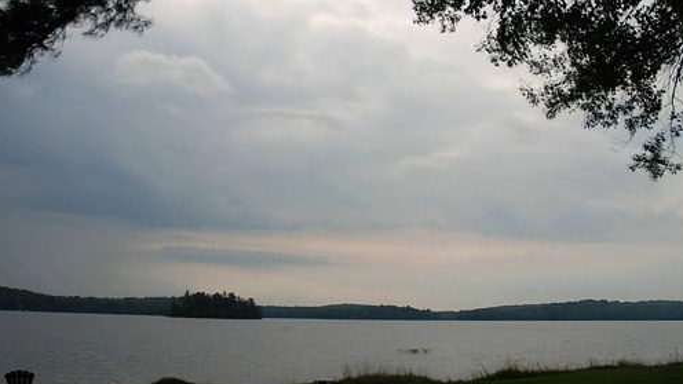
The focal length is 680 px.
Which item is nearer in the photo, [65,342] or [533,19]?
[533,19]

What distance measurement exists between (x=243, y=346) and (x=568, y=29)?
71284 millimetres

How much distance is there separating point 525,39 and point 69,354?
54.0 metres

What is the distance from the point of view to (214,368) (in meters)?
43.0

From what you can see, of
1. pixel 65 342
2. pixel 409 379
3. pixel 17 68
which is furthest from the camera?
pixel 65 342

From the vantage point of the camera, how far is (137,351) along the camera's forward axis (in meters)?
61.3

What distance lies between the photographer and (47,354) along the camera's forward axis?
55323 millimetres

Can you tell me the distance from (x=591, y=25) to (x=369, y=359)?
45983 mm

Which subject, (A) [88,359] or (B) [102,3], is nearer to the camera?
(B) [102,3]

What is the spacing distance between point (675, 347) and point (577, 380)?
5255 cm

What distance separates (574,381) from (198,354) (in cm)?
4595

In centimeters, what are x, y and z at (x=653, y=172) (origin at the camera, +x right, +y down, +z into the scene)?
(487, -30, 1079)

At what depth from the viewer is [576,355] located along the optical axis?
5146 cm

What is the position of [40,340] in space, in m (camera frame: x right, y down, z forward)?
(-34.88, 17.23, 78.86)

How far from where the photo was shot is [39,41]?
8233 mm

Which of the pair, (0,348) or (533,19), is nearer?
(533,19)

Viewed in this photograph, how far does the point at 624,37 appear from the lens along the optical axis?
9.27 meters

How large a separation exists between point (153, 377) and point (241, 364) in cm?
1284

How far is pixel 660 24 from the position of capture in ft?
30.4

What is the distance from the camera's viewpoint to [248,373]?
38770mm

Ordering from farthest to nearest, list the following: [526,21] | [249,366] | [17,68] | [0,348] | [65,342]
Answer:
[65,342] > [0,348] > [249,366] > [526,21] > [17,68]

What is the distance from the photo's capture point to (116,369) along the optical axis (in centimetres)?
4061

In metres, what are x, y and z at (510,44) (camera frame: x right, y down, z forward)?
(2.47, -2.16, 10.02)
